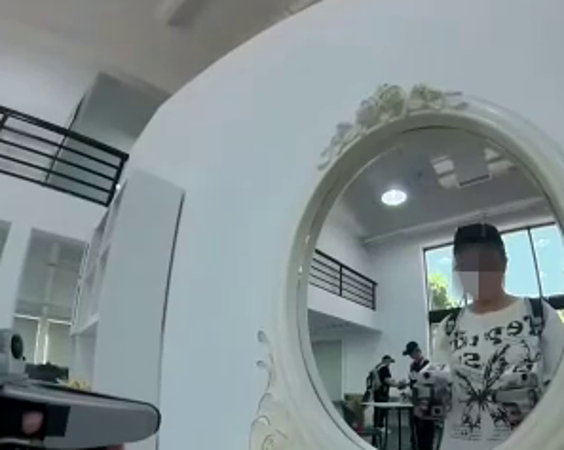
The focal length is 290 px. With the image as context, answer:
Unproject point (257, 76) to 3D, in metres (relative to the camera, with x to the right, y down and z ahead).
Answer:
(-0.109, -0.627, 1.243)

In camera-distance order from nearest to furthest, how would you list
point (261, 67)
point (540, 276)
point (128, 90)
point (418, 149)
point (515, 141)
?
1. point (540, 276)
2. point (515, 141)
3. point (418, 149)
4. point (261, 67)
5. point (128, 90)

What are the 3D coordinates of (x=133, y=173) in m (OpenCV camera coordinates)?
(-0.631, -0.245, 1.240)

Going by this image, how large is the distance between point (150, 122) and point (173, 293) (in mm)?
2819

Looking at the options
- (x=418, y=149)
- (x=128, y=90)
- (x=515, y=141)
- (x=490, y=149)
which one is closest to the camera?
(x=515, y=141)

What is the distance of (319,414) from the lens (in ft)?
1.31

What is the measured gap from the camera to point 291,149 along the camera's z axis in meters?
0.78

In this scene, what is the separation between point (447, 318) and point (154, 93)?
5.40m

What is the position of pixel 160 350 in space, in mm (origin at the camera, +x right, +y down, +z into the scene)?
(-488, 457, 1010)

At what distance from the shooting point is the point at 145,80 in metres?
4.44

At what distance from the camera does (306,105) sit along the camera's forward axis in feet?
2.70

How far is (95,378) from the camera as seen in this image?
82.8 centimetres

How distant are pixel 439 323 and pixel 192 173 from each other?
4.086ft

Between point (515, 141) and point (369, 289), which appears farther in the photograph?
point (369, 289)

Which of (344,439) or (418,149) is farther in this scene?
(418,149)

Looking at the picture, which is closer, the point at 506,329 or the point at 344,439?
the point at 506,329

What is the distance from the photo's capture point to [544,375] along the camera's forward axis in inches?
8.63

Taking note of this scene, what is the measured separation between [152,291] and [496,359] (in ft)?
3.77

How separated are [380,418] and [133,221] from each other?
1168 mm

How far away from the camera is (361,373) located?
408mm

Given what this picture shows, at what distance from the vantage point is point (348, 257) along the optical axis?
1.745 feet

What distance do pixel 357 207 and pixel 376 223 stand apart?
57 mm

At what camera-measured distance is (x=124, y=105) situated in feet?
15.19
